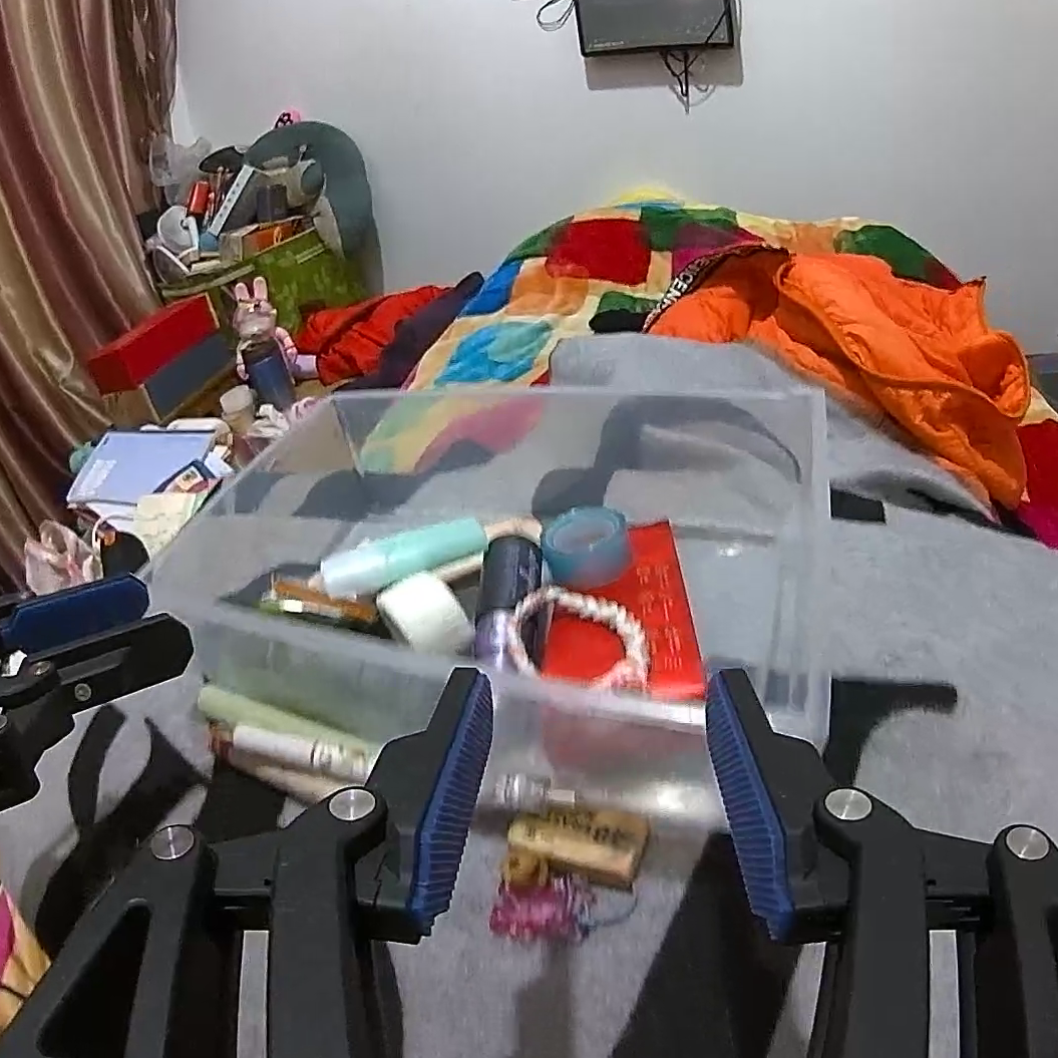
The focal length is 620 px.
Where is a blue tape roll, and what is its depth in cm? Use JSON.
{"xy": [585, 541], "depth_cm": 26.3}
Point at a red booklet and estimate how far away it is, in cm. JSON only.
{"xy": [580, 649], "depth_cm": 21.5}
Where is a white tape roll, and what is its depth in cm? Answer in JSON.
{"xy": [417, 609], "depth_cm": 22.5}
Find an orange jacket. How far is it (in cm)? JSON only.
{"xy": [914, 350], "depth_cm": 44.9}
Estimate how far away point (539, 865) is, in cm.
16.7
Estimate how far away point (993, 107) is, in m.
1.07
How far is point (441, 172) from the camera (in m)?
1.59
